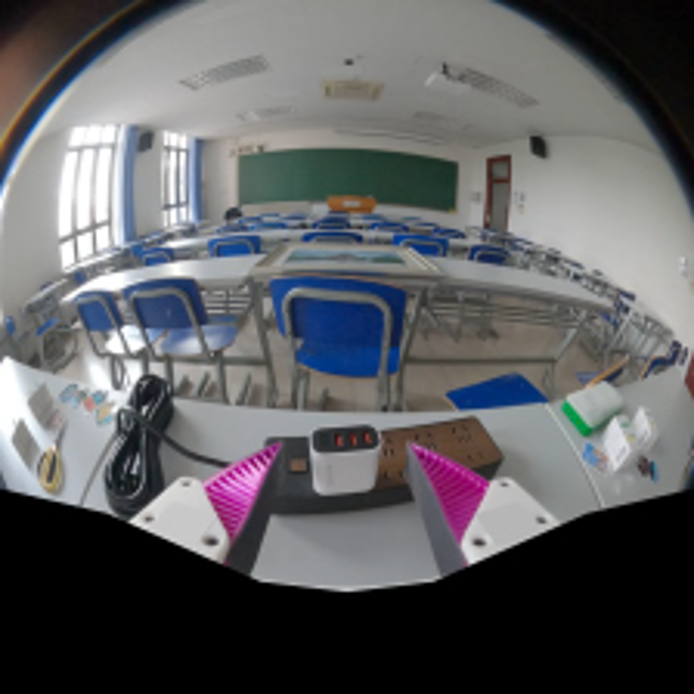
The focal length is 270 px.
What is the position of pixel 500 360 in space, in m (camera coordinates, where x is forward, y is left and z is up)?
(1.410, -0.896, -0.087)

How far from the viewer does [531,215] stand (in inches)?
151.22

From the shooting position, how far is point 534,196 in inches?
140.64

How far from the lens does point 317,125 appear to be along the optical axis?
15.469 feet

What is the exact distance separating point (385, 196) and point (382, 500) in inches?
275.58

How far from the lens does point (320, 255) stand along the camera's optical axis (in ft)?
3.28

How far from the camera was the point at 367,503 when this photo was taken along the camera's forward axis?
203 mm

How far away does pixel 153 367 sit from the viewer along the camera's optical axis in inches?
59.76

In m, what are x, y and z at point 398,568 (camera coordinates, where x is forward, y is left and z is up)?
(0.156, -0.040, -0.176)

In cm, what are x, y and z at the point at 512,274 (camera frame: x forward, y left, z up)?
(107.0, -77.6, 33.7)

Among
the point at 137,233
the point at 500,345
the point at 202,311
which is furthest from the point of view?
the point at 137,233

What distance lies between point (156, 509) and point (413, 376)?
1.75m

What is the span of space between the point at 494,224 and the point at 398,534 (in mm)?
6908

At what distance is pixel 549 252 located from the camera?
3137 millimetres

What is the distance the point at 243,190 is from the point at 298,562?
732.5 cm

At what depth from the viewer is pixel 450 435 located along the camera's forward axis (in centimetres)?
24.7

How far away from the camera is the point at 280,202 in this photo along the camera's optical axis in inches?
233.21

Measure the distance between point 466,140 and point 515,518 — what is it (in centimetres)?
740.3

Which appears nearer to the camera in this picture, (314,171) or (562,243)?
(562,243)

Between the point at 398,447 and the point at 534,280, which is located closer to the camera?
the point at 398,447

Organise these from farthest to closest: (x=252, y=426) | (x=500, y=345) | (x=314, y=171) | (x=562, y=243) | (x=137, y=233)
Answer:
(x=314, y=171) → (x=137, y=233) → (x=562, y=243) → (x=500, y=345) → (x=252, y=426)

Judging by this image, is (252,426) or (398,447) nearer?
(398,447)

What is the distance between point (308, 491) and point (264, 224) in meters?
2.54
